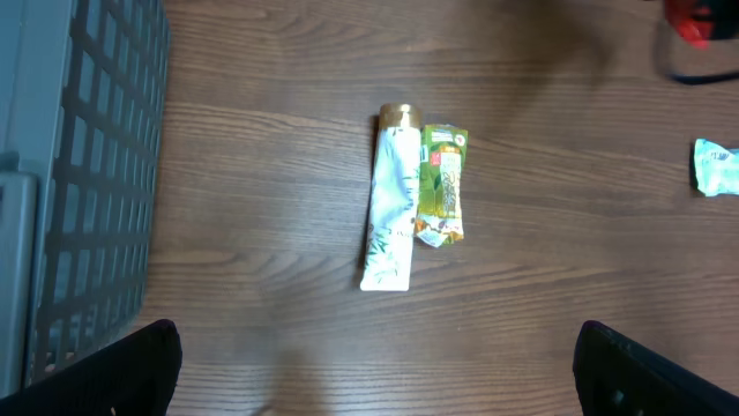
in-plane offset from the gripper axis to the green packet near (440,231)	right by 77 millimeters, down by 135 millimeters
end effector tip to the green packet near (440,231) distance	333 millimeters
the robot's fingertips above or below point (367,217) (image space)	below
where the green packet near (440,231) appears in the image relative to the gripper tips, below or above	above
